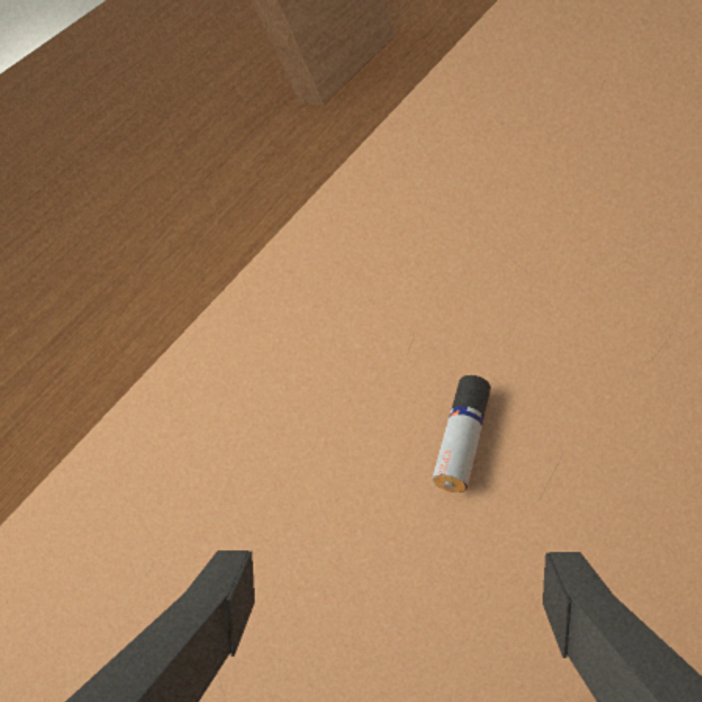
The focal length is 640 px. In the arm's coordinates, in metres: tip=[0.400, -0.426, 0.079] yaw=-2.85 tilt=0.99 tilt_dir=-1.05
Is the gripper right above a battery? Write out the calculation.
Battery: pixel (462, 435)
Where the gripper would land if lowered straight down: (484, 683)
Offset right in the picture ≈ 0.002 m
Offset up in the picture ≈ 0.089 m
Picture right, in the arm's axes = (cos(yaw), sin(yaw)) = (cos(-2.85), sin(-2.85)) = (-0.958, -0.287)
Picture up, in the arm's axes = (-sin(yaw), cos(yaw)) = (0.287, -0.958)
Move = offset right × picture right + offset up × picture up = 0.002 × (-0.958, -0.287) + 0.089 × (0.287, -0.958) = (0.024, -0.086) m
Goal = tip + move = (0.400, -0.426) + (0.024, -0.086) = (0.424, -0.512) m
Length of the move = √(0.024² + (-0.086)²) = 0.089 m
Lined up (within 0.02 m)? 0.089 ≥ 0.02, so no
